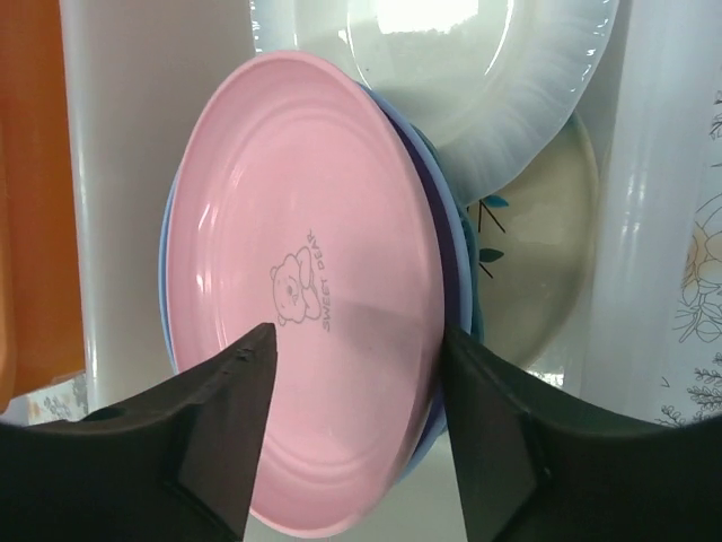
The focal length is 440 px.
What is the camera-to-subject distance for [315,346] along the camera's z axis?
0.670 ft

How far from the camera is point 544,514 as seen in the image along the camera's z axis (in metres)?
0.065

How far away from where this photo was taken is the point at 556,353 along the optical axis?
0.773ft

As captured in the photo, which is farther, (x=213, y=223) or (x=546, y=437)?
(x=213, y=223)

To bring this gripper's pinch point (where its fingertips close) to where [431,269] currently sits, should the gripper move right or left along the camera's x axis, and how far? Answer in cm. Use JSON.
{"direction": "right", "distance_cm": 2.2}

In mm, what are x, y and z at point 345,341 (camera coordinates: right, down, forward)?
(-7, 28, 188)

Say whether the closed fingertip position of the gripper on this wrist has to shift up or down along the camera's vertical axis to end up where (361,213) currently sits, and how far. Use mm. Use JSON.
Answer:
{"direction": "up", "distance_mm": 43}

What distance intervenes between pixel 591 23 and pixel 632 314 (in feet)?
0.322

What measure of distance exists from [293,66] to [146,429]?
15.0cm

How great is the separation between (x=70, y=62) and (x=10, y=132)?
0.053 m

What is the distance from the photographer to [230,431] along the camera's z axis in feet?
0.316

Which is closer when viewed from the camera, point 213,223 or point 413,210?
point 413,210

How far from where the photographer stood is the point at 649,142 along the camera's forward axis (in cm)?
10.7

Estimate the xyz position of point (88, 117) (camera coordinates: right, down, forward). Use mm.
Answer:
(-161, -93, 258)

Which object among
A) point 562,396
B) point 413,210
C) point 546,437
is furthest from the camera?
point 413,210

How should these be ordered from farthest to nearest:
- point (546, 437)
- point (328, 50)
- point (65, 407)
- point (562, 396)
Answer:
point (65, 407), point (328, 50), point (562, 396), point (546, 437)

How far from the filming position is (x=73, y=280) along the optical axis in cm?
30.1

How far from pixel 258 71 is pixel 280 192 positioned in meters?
0.053

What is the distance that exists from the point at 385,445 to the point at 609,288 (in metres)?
0.101

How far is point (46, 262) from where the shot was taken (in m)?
0.283

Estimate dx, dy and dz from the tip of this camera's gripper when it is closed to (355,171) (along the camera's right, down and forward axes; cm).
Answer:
(-0.1, -5.9, 2.1)

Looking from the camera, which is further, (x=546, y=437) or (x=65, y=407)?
(x=65, y=407)

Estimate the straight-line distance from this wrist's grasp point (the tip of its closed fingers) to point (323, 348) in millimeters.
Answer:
55

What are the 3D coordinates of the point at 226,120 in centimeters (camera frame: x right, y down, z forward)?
(-6.6, -7.6, 21.5)

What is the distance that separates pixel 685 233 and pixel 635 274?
15 mm

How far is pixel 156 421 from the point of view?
6.7cm

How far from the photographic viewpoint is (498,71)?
0.596 ft
